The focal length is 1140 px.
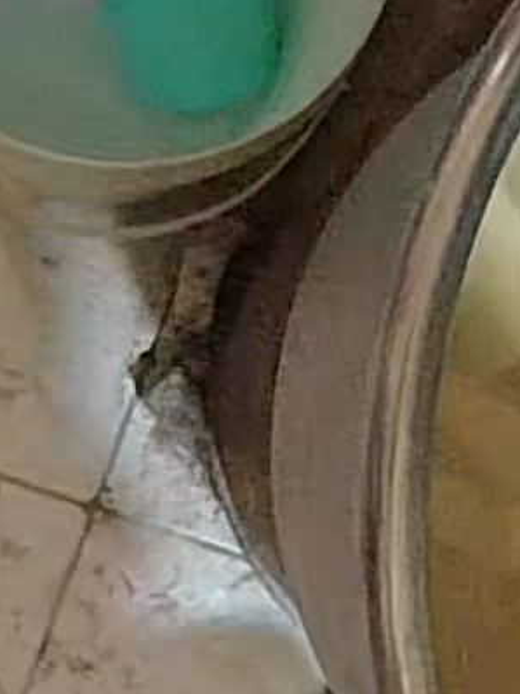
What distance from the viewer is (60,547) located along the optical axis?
95.5cm

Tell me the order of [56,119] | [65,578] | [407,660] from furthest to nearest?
1. [65,578]
2. [56,119]
3. [407,660]

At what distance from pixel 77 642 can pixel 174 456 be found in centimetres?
17.5

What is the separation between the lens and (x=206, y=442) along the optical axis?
0.920 meters

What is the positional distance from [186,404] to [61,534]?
0.160 m

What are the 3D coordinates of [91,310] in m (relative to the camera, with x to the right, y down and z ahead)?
(-0.140, -0.030, 0.944)

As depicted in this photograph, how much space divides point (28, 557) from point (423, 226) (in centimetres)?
70.9

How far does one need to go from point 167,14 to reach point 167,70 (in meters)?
0.043

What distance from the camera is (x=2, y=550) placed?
3.092 feet

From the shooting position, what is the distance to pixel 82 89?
84.1 cm

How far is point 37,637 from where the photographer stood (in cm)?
95.4

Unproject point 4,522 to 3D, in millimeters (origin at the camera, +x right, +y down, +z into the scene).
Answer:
(-211, 145, 942)

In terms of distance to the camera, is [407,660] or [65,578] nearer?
[407,660]

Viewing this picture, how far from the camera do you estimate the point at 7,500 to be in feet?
3.091

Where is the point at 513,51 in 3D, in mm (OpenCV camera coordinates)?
(70, -81, 315)

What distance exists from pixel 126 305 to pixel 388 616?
26.13 inches

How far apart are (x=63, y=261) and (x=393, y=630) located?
666 mm

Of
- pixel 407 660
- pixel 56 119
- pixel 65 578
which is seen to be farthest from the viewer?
pixel 65 578

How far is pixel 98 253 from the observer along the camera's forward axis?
0.939 meters

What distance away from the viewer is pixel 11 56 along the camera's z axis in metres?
0.802

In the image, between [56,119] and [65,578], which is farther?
[65,578]

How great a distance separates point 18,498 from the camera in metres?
0.943
